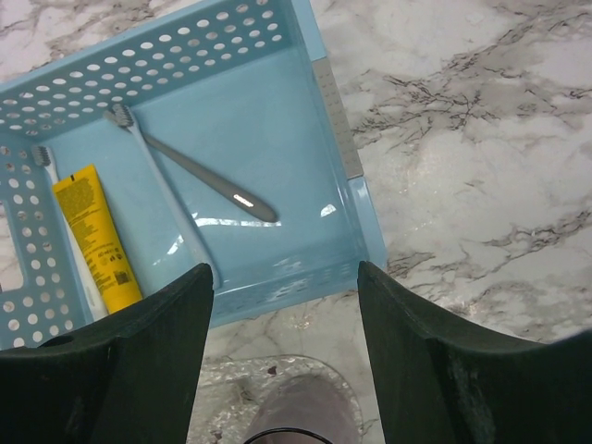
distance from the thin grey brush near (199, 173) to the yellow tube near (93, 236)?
around 108 millimeters
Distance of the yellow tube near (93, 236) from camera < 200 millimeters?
no
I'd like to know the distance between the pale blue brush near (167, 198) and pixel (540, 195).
around 313 millimeters
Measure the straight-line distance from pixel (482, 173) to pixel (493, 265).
around 75 millimeters
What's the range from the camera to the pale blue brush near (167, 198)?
around 324 millimeters
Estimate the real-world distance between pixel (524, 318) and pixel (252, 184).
around 250 millimeters
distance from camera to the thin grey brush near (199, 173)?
around 315 millimeters
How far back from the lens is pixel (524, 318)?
around 290 millimeters
